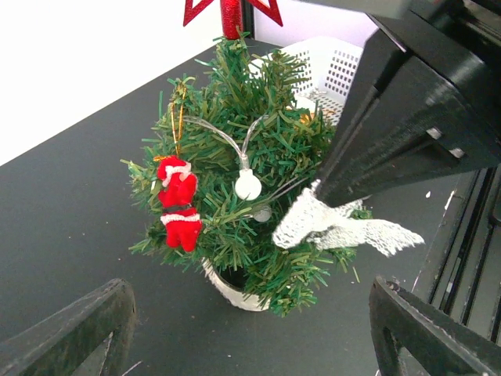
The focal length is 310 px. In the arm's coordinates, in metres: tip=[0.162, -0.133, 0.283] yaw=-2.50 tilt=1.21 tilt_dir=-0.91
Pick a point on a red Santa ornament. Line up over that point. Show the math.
Red Santa ornament: at (180, 218)
Spot straight below the gripper: below the image
Gap right in the image: about -0.046 m
Gap up in the image: about 0.068 m
Image right, in the arm's axes = (cos(yaw), sin(yaw)) = (cos(-2.50), sin(-2.50)) = (-0.801, -0.598)
Image up, in the arm's axes = (-sin(yaw), cos(yaw)) = (0.598, -0.801)
Move = gap right * image right + gap up * image up = -0.046 * (-0.801, -0.598) + 0.068 * (0.598, -0.801) = (0.078, -0.027) m
Goal = tip + move = (0.162, -0.133) + (0.078, -0.027) = (0.240, -0.160) m
Length of the move = sqrt(0.078^2 + (-0.027)^2) = 0.083 m
Lined up before moving (within 0.02 m)? 0.083 >= 0.02, so no
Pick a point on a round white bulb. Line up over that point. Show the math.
Round white bulb: at (247, 186)
Spot straight below the gripper: below the image
Gap right in the image: about -0.006 m
Gap up in the image: about 0.079 m
Image right, in the arm's axes = (cos(yaw), sin(yaw)) = (cos(-2.50), sin(-2.50)) = (-0.801, -0.598)
Image up, in the arm's axes = (-sin(yaw), cos(yaw)) = (0.598, -0.801)
Move = gap right * image right + gap up * image up = -0.006 * (-0.801, -0.598) + 0.079 * (0.598, -0.801) = (0.052, -0.060) m
Goal = tip + move = (0.162, -0.133) + (0.052, -0.060) = (0.214, -0.193) m
Length of the move = sqrt(0.052^2 + (-0.060)^2) = 0.079 m
Lined up before moving (within 0.02 m)? 0.079 >= 0.02, so no
